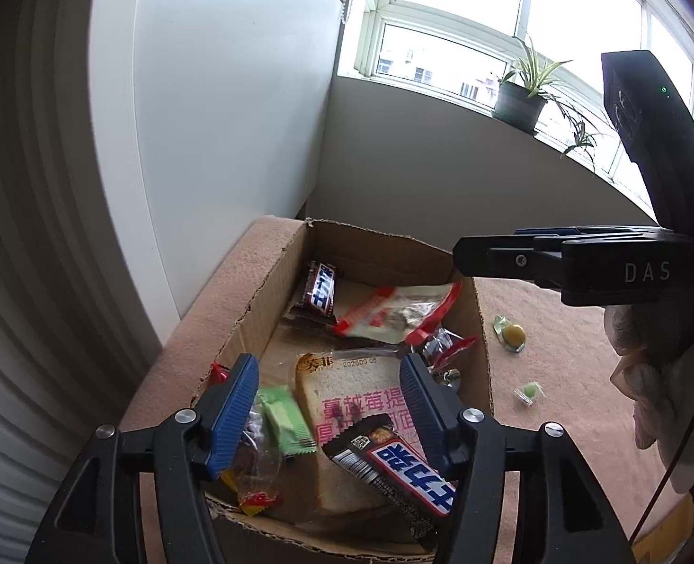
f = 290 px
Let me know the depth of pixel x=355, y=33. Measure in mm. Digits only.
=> 622
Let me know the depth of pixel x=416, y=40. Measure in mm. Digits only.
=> 1000
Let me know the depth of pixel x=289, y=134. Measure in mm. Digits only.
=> 433
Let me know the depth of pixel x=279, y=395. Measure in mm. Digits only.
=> 165
